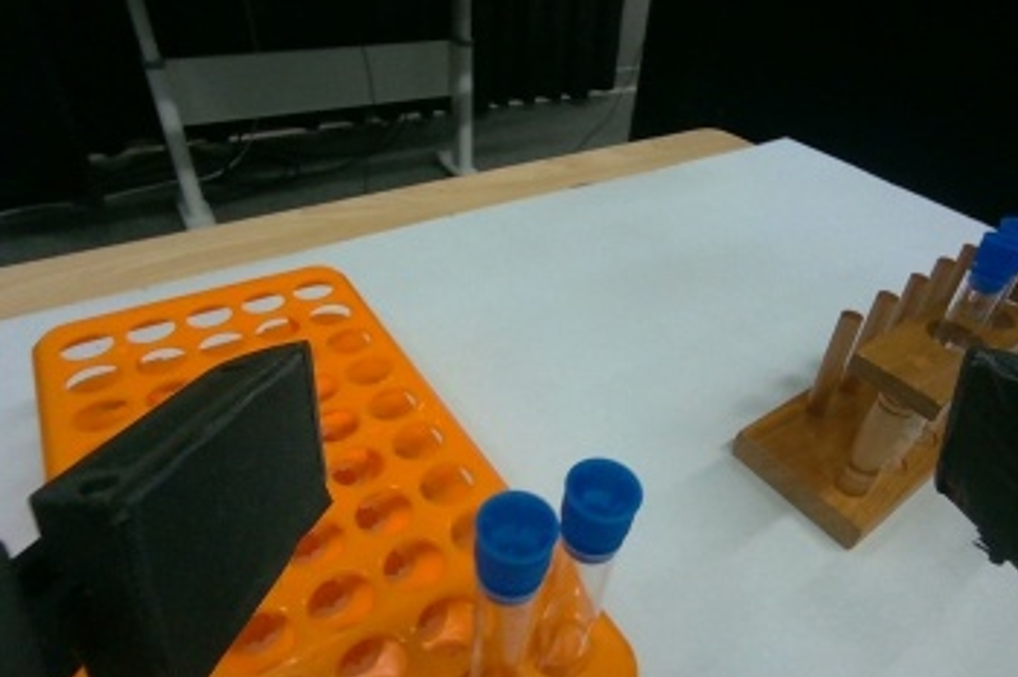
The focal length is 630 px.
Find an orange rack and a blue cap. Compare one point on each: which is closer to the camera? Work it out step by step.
Orange rack: at (362, 620), depth: about 17.7 cm
Blue cap: at (603, 498), depth: about 13.1 cm
Comparison: 13.1 < 17.7
Answer: blue cap
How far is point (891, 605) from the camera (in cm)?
24.8
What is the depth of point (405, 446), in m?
0.233
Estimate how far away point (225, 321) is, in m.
0.271
